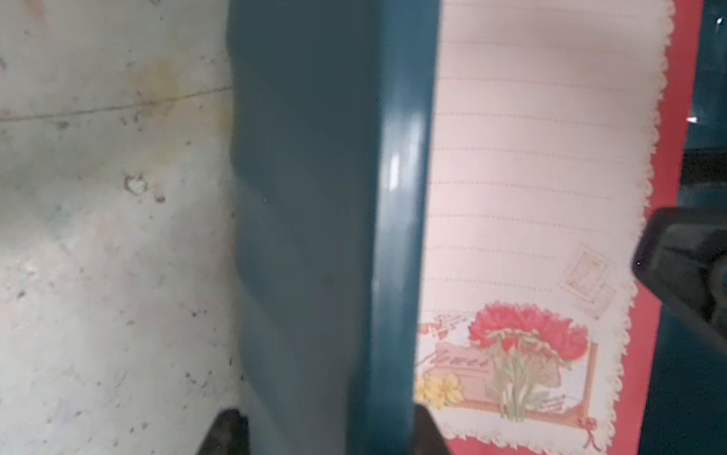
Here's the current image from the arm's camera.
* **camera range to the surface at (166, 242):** 5.2 inches
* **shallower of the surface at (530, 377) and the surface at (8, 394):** the surface at (8, 394)
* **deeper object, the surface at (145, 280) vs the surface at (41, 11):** the surface at (145, 280)
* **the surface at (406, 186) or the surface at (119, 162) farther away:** the surface at (119, 162)
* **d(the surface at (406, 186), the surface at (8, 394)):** 3.9 inches
